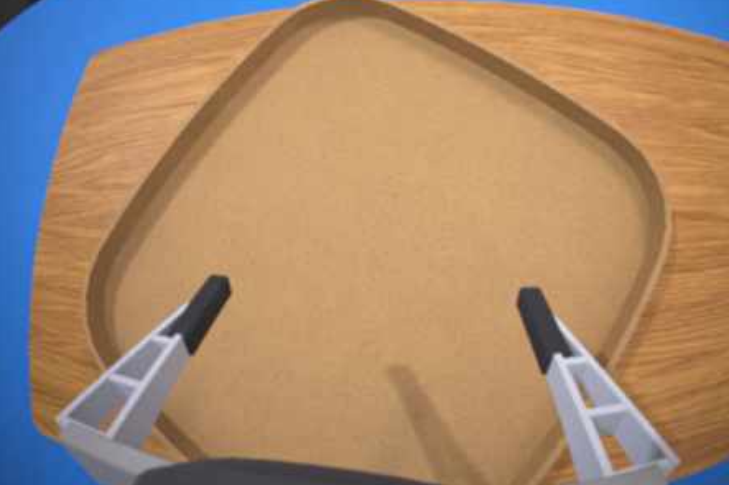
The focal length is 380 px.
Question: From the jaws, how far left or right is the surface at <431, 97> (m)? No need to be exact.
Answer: Right: 0.03 m

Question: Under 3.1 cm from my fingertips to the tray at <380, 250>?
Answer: No

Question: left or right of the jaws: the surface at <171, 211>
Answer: Left

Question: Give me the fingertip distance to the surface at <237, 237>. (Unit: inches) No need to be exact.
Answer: 5 in

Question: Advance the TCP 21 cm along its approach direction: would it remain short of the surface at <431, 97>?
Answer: No

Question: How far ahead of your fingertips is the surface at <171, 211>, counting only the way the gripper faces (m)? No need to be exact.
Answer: 0.09 m

